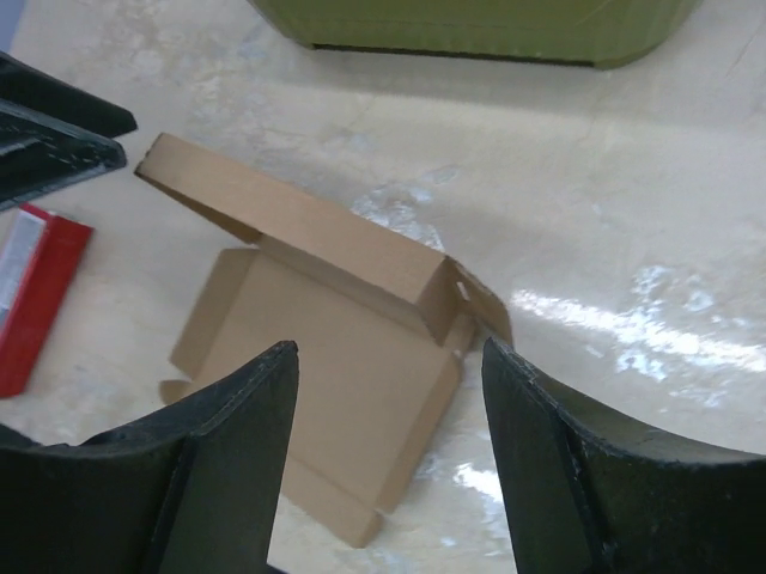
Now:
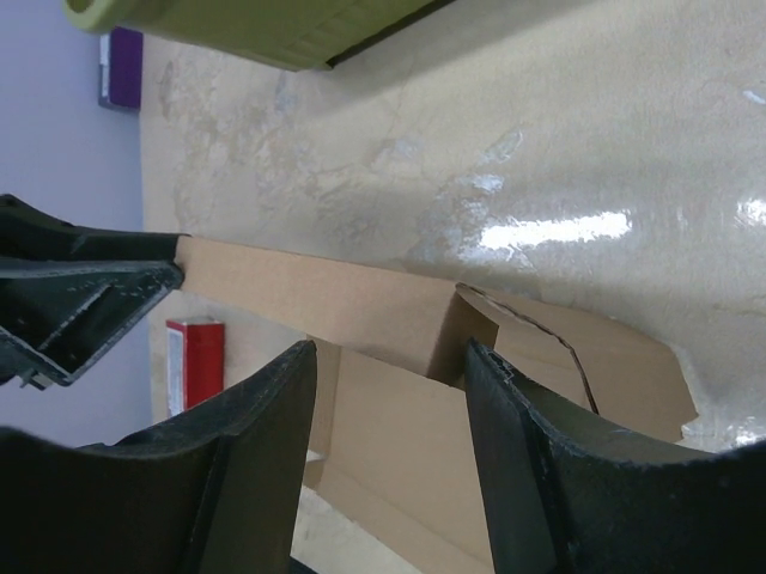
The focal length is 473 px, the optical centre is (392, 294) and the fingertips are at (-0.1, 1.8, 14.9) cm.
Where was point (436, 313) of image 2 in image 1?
[428, 268]
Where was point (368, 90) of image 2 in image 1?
[342, 84]
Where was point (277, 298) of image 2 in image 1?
[280, 221]
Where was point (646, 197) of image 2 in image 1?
[525, 243]
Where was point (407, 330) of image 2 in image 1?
[404, 273]
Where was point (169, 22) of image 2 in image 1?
out of view
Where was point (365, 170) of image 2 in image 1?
[317, 145]
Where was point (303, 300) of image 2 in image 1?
[311, 231]
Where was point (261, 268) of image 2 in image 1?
[267, 192]
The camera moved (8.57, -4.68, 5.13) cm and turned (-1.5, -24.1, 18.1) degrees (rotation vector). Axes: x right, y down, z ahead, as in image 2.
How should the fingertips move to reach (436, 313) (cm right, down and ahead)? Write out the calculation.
Same point in image 1: (428, 268)
Lens distortion: small
Corrected for the turn = (428, 268) rotated by (1.5, 24.1, -18.1) degrees = (631, 206)
Parallax in x = 631 − 436 = 195 px
Pixels from centre = 631 − 392 = 239 px
Depth = (focal length × move right − pixels from centre × move ahead) ÷ parallax = (473 × 8.57 − 239 × 5.13) ÷ 195 = (4053.61 − 1226.07) ÷ 195 = 2827.54 ÷ 195 = 14.5 cm
Right of the camera = (x − centre x) × depth ÷ focal length = (436 − 392) × 14.5 ÷ 473 = 1.3 cm
Down from the camera = (y − centre y) × depth ÷ focal length = (313 − 294) × 14.5 ÷ 473 = 0.6 cm
From the fingertips = (right, down, depth) − fingertips = (1.3, 0.6, 14.5) − (-0.1, 1.8, 14.9) = (1.4, -1.2, -0.4) cm
If I closed now, would that point be between the fingertips? maybe
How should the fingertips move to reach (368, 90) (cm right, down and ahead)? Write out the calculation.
Same point in image 1: (342, 84)
Lens distortion: small
Corrected for the turn = (342, 84) rotated by (1.5, 24.1, -18.1) degrees = (474, 60)
Parallax in x = 474 − 368 = 106 px
Pixels from centre = 474 − 392 = 82 px
Depth = (focal length × move right − pixels from centre × move ahead) ÷ parallax = (473 × 8.57 − 82 × 5.13) ÷ 106 = (4053.61 − 420.66) ÷ 106 = 3632.95 ÷ 106 = 34.3 cm
Right of the camera ≈ -1.8 cm
Down from the camera ≈ -14.9 cm
From the fingertips = (right, down, depth) − fingertips = (-1.8, -14.9, 34.3) − (-0.1, 1.8, 14.9) = (-1.7, -16.7, 19.4) cm
If I closed now, would that point be between the fingertips? no
